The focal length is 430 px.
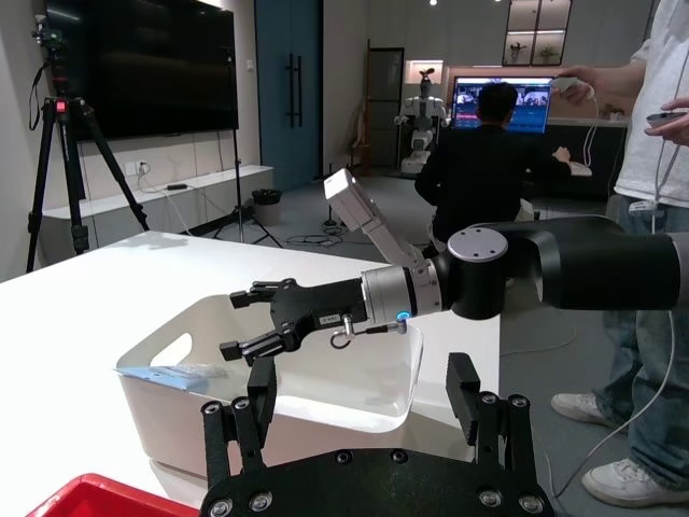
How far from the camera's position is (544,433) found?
4.596 feet

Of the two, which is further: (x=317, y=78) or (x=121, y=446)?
(x=317, y=78)

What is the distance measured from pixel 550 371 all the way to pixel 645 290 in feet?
5.205

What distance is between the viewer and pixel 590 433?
1407 millimetres

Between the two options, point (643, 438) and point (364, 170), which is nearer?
point (643, 438)

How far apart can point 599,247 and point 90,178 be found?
268.6cm

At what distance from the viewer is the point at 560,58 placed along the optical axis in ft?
15.800

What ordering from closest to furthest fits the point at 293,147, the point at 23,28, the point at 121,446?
the point at 121,446
the point at 23,28
the point at 293,147

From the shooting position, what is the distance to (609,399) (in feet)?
4.470

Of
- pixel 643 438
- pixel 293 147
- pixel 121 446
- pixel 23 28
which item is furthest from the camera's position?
pixel 293 147

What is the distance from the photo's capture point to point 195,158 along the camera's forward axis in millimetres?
3180

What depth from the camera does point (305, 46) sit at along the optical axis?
438.3cm

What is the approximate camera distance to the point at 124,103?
2512 mm

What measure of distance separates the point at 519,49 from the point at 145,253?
5.304m

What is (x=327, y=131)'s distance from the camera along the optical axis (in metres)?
5.113

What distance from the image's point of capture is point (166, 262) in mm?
996

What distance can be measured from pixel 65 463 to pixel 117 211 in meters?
2.079

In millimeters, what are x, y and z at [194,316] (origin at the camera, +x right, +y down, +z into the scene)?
(-187, 66, 528)

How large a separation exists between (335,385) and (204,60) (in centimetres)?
308.5

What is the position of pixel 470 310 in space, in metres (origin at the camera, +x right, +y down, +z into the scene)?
(0.119, 0.045, 0.397)

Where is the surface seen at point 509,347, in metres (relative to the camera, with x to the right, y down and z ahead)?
(0.749, 0.380, 1.907)

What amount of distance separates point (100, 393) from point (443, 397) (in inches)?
18.12

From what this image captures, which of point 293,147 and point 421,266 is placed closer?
point 421,266
